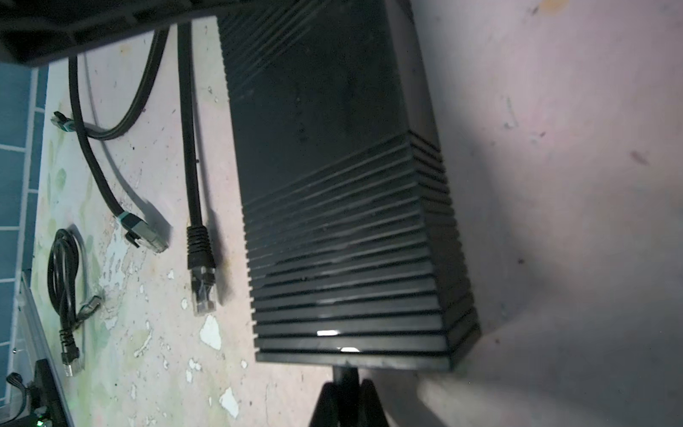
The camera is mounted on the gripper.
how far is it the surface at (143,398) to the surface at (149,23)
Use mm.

approx 238mm

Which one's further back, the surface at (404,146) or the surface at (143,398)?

The surface at (143,398) is more distant.

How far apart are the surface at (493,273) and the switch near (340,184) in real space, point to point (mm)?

It's about 48mm.

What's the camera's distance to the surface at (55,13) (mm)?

Depth: 71mm.

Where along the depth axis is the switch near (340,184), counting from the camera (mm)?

Maybe 78mm.

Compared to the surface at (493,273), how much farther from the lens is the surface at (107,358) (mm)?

177mm, approximately.

